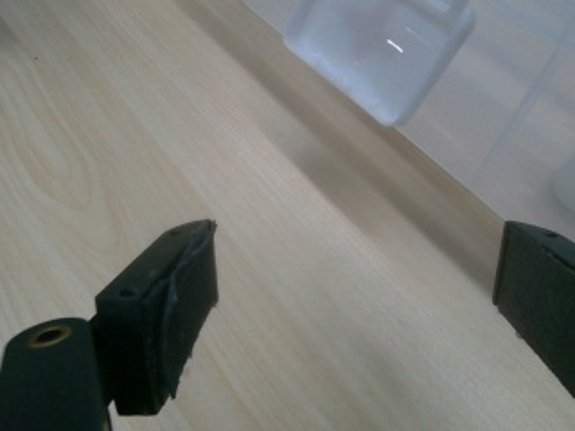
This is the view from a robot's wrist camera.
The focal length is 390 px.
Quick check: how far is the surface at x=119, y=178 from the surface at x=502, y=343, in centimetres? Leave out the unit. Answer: 20.0
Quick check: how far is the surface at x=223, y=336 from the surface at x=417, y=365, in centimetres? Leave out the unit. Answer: 8.3
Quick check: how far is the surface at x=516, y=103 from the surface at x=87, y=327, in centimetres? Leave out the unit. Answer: 23.8
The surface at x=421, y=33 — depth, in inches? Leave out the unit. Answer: 5.3
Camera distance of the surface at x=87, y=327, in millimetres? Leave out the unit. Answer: 68
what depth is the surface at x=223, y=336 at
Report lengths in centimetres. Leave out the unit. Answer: 17.0
